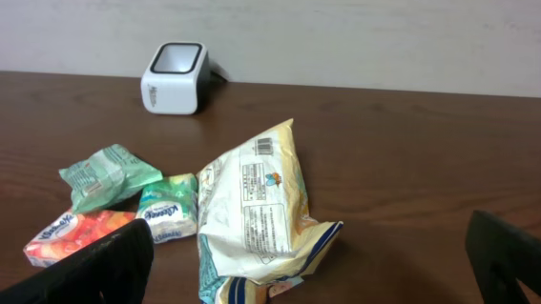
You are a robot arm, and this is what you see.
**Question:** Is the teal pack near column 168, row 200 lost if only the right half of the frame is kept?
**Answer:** yes

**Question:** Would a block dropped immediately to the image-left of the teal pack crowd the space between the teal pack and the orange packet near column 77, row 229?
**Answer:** yes

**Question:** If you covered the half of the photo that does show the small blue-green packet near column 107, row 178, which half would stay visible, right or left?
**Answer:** right

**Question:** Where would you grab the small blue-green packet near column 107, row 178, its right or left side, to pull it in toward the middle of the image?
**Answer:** right

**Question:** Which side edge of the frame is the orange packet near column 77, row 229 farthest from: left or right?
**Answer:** right

